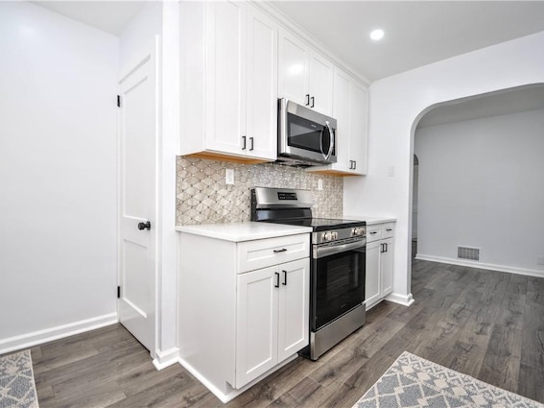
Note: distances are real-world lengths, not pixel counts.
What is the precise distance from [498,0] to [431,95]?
100 centimetres

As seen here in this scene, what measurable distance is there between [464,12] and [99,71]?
2983mm

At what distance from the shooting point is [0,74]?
1993mm

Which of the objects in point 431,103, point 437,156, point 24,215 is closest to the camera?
point 24,215

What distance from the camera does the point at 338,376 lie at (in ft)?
5.81

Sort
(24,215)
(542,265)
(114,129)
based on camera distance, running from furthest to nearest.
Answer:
(542,265), (114,129), (24,215)

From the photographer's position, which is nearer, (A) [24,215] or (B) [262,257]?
(B) [262,257]

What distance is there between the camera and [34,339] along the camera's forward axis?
2.13 meters

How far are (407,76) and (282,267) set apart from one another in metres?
2.70

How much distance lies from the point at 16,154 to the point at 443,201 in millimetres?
5772

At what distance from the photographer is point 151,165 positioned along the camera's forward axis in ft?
6.52

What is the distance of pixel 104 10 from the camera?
2.14 m

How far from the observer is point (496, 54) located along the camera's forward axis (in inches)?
100

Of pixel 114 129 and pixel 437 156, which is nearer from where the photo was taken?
pixel 114 129

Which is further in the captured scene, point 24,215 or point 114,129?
point 114,129

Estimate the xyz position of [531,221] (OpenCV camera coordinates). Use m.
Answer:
(3.99, 0.27, 4.22)

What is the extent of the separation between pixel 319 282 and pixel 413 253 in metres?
4.21

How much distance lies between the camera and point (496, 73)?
8.40 feet

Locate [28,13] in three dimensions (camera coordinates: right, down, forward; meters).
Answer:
(-1.79, -1.40, 2.08)

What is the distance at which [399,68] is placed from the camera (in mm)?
3041

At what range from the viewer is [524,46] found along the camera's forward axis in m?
2.41

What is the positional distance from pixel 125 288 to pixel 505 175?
18.1 ft

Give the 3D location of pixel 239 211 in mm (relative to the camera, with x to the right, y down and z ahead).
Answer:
(-273, 65, 2352)
